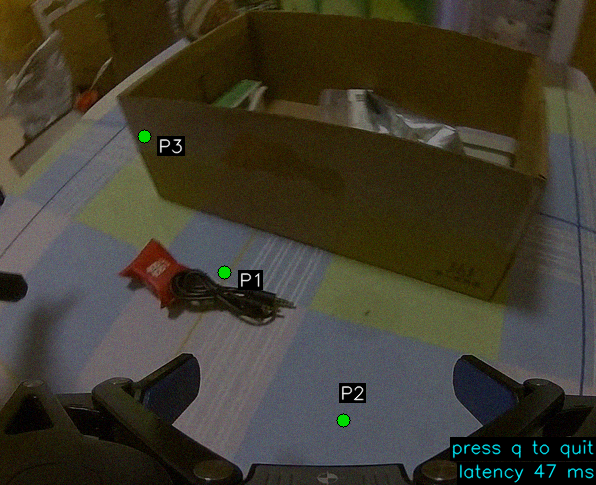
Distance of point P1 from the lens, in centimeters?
31.4 cm.
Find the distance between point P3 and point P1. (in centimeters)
14.2 cm.
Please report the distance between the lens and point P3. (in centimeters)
31.4 cm.
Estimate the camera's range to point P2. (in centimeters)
22.7 cm.
